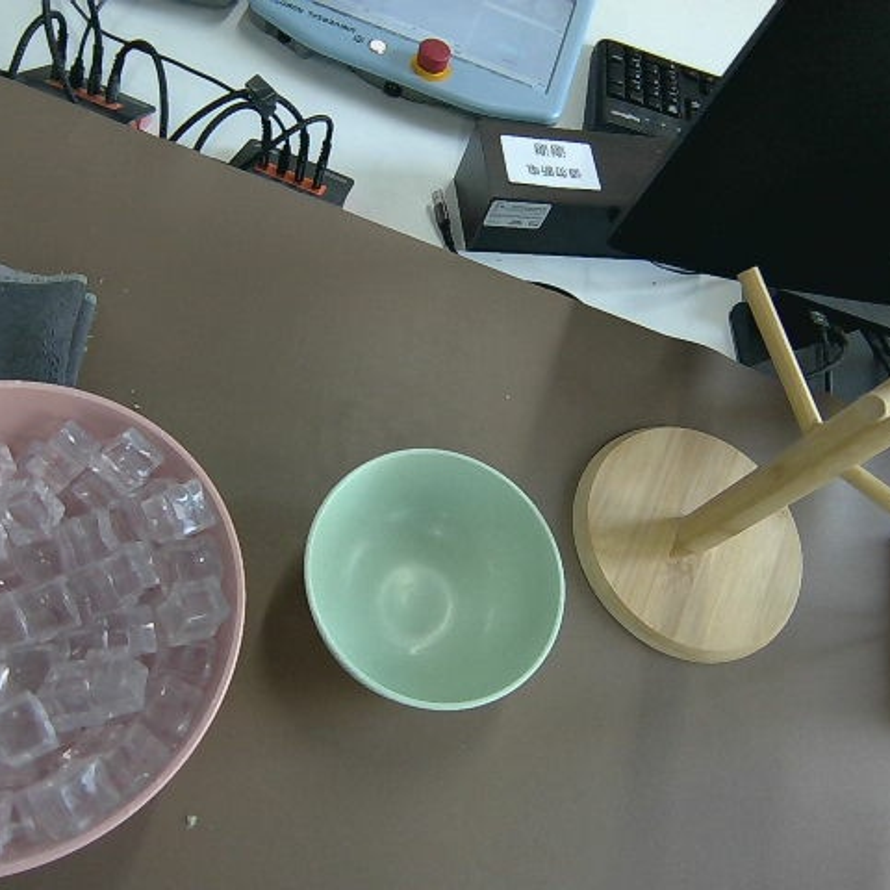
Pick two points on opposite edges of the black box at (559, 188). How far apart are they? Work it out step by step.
Physical size ≈ 10.1 cm
Endpoints: (552, 253), (566, 130)
Apparent size = √((566 − 552)² + (253 − 130)²) = 124 px
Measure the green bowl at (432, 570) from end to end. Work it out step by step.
Physical size ≈ 13.3 cm
Endpoints: (374, 461), (494, 700)
Apparent size = √((494 − 374)² + (700 − 461)²) = 267 px
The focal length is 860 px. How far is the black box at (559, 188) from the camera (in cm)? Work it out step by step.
Distance from the camera = focal length × physical size ÷ apparent size = 860 × 10.1 ÷ 124 = 70.0 cm
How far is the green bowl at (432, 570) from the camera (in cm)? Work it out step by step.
Distance from the camera = focal length × physical size ÷ apparent size = 860 × 13.3 ÷ 267 = 42.8 cm
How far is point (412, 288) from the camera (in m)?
0.570
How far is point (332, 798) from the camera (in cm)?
42.6
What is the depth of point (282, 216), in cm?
57.0
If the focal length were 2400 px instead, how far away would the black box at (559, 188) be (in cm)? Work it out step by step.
Distance from the camera = focal length × physical size ÷ apparent size = 2400 × 10.1 ÷ 124 = 195.5 cm
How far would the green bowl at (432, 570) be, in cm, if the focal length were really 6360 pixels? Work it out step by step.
Distance from the camera = focal length × physical size ÷ apparent size = 6360 × 13.3 ÷ 267 = 316.8 cm
